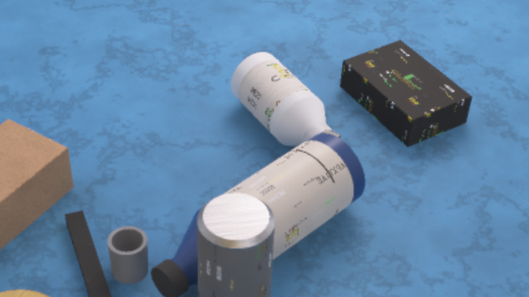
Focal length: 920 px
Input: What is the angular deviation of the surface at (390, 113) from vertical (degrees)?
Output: About 0°
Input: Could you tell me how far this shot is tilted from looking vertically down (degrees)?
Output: About 49°
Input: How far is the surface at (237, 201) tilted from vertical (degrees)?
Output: About 90°
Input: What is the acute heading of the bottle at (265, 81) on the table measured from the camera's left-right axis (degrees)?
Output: About 58°
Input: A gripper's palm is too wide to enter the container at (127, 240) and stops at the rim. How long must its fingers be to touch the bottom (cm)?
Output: About 3 centimeters
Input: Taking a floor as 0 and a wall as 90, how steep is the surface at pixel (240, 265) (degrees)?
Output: About 90°
